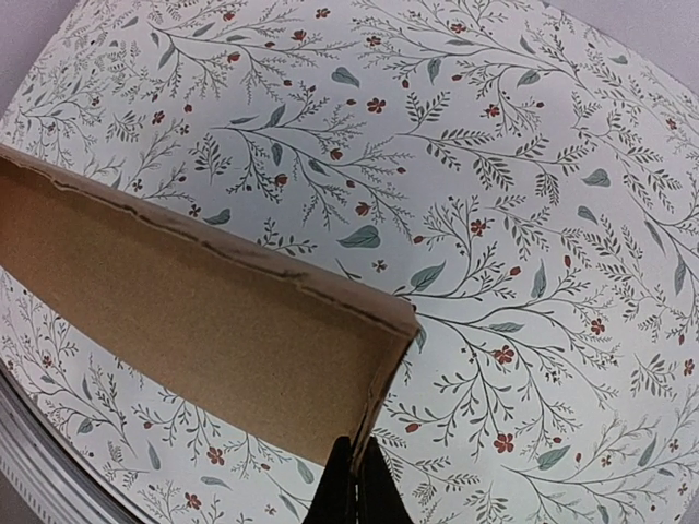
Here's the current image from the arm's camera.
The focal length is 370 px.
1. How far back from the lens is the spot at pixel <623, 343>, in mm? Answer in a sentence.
From where the picture was taken, the spot at pixel <623, 343> is about 263 millimetres away.
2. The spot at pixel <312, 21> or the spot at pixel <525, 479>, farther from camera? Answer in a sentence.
Between the spot at pixel <312, 21> and the spot at pixel <525, 479>, the object deeper in the scene is the spot at pixel <312, 21>.
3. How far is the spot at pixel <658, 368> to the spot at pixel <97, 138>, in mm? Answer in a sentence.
As the crow flies, the spot at pixel <658, 368> to the spot at pixel <97, 138> is 646 millimetres.
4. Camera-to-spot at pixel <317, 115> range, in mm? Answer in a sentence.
In this image, the depth of the spot at pixel <317, 115> is roughly 325 millimetres.
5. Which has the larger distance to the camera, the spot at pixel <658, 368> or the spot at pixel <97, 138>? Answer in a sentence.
Depth comparison of the spot at pixel <658, 368> and the spot at pixel <97, 138>: the farther is the spot at pixel <97, 138>.
